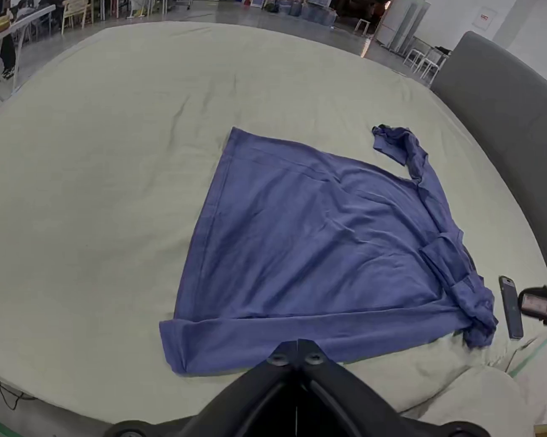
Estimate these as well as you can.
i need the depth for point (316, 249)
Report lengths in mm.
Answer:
309 millimetres
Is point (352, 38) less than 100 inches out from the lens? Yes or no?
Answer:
no
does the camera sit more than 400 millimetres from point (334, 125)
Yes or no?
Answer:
yes
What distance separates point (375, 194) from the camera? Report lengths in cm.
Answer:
40.2 centimetres
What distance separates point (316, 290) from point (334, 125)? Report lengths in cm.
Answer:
38.9 centimetres
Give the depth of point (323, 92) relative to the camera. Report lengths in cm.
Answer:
61.3 centimetres
